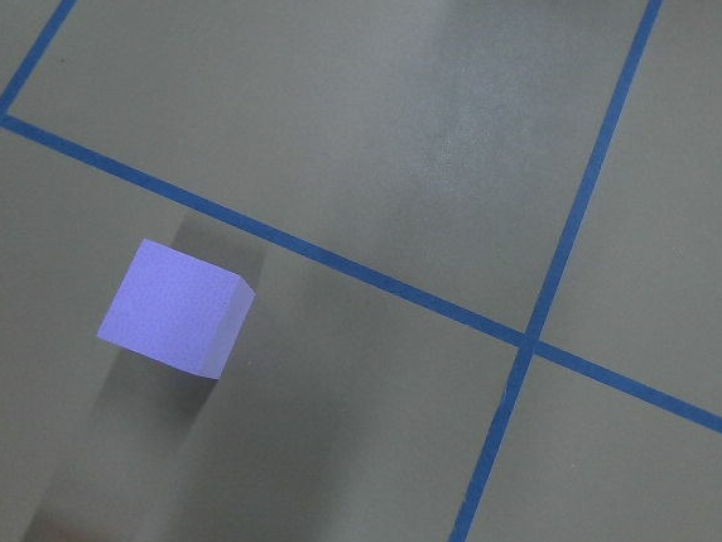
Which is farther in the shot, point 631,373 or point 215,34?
point 215,34

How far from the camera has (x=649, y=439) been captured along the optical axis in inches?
15.06

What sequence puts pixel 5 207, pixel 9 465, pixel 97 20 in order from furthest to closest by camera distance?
pixel 97 20 → pixel 5 207 → pixel 9 465

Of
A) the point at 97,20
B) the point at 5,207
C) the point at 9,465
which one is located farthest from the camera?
the point at 97,20

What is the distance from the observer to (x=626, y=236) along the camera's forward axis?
409 mm

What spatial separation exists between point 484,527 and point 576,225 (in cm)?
21.2

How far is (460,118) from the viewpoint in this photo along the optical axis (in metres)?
0.423

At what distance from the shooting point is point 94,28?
42.7 centimetres

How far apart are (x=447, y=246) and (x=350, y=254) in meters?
0.068

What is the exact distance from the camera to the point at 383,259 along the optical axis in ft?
1.314

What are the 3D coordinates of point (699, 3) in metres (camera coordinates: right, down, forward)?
(0.267, -0.211, 0.450)

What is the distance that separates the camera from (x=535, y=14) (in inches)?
17.44

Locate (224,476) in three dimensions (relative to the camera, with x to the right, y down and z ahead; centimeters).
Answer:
(-8.6, 12.9, 36.9)

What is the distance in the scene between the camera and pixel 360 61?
43.0 centimetres

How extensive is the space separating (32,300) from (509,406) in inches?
12.67

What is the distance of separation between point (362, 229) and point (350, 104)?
0.094 m

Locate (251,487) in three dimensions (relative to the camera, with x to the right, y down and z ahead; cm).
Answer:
(-6.9, 13.6, 36.8)

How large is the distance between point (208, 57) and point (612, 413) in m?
0.377

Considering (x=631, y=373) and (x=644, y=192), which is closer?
(x=631, y=373)

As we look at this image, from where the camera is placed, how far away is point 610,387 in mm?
388

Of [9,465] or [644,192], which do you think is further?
[644,192]

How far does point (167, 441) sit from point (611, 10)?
45.0 cm

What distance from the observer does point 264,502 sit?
0.366m
